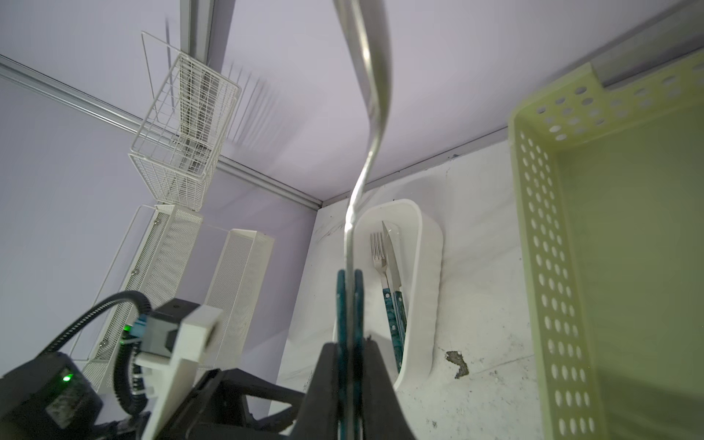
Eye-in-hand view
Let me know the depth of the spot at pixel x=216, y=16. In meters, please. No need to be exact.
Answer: 0.29 m
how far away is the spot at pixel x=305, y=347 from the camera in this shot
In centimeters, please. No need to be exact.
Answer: 59 cm
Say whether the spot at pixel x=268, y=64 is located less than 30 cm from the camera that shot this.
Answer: No
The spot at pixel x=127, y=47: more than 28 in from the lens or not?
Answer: No
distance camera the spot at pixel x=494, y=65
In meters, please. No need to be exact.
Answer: 0.28 m
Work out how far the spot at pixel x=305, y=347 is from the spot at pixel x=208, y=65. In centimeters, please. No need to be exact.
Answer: 57 cm
